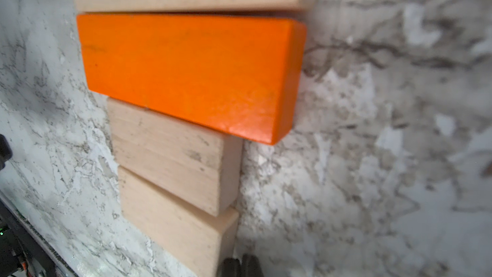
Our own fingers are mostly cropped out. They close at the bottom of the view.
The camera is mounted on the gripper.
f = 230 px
- In a straight line, how far is the small tan block seen at (196,235) from the fingertips (centimeters)?
= 2.6
- In a straight line, how far is the orange bar seen at (211,70) from the fingertips (centimeters)?
= 7.7
